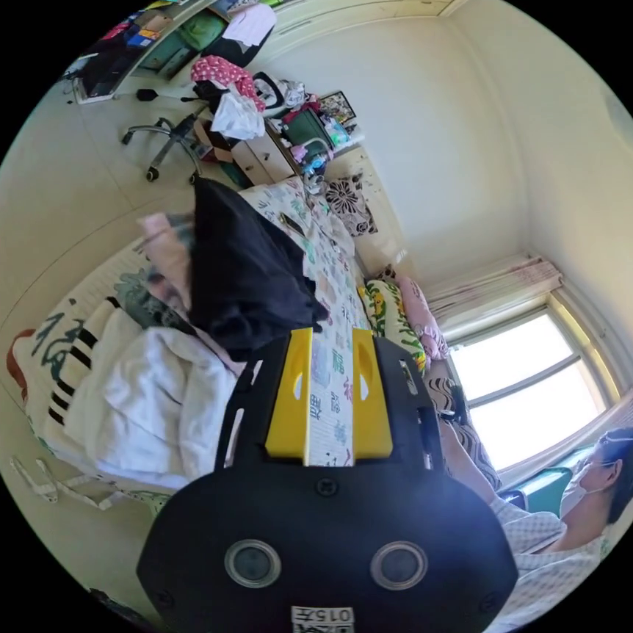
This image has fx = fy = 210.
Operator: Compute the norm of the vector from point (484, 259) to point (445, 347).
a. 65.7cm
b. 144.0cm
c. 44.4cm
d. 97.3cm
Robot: b.
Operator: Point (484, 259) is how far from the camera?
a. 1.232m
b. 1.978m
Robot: b.
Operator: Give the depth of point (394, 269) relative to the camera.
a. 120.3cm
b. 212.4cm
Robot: b.
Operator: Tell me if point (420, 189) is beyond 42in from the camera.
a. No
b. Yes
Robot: b.
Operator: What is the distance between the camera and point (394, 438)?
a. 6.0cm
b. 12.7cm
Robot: a.
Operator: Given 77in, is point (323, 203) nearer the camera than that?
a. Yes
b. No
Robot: a.
